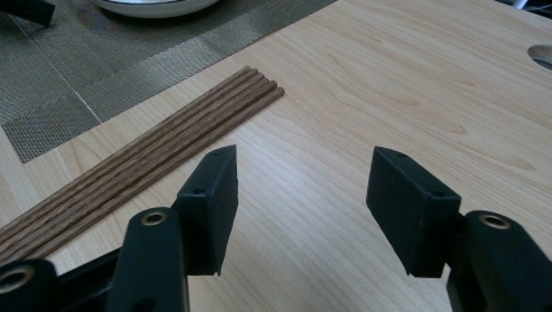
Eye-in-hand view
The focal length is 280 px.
Give the depth of pixel (x=276, y=254) relative to the camera. Answer in metres.
0.164
Which is more close to camera, pixel (x=69, y=233) or pixel (x=156, y=18)?
pixel (x=69, y=233)
Tell me the distance from the viewpoint to pixel (x=158, y=134). Answer in metres.
0.207
What's the distance from my viewpoint to pixel (x=348, y=194)? Answer in metres.
0.188
